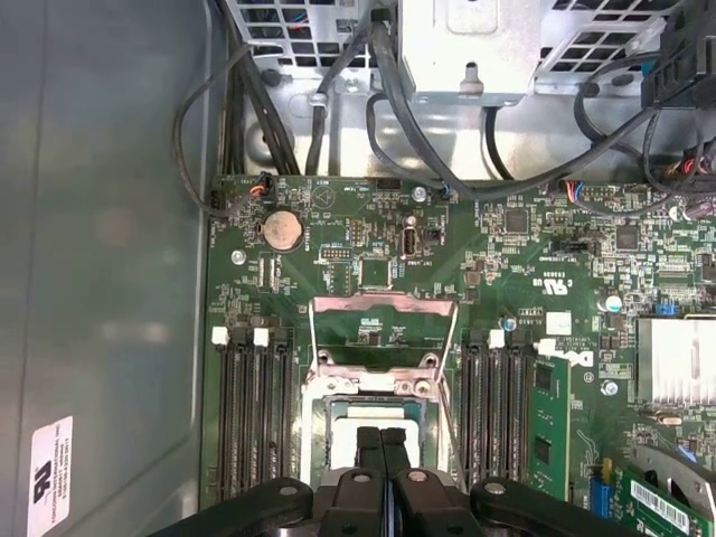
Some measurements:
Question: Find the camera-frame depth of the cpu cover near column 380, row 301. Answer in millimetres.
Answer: Looks like 228 mm.

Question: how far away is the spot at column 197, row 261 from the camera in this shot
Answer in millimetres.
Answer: 227 mm or so.

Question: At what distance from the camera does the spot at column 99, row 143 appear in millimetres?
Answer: Close to 137 mm.

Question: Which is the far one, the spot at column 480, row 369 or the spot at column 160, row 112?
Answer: Probably the spot at column 480, row 369.

